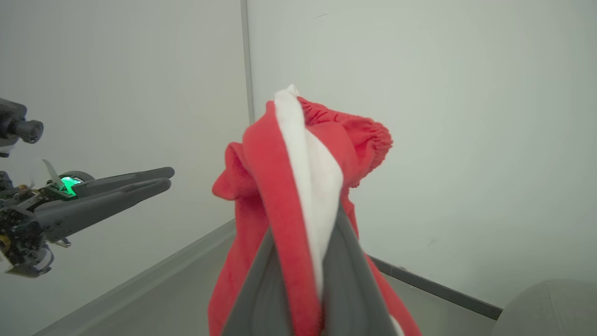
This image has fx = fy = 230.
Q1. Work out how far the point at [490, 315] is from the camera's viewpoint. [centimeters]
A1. 63.7

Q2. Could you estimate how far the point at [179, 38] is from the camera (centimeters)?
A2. 68.2

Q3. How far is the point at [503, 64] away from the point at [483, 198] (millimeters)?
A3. 311

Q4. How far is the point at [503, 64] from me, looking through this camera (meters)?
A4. 0.483

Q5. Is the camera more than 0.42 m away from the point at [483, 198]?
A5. yep

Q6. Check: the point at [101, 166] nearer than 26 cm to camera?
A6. nope

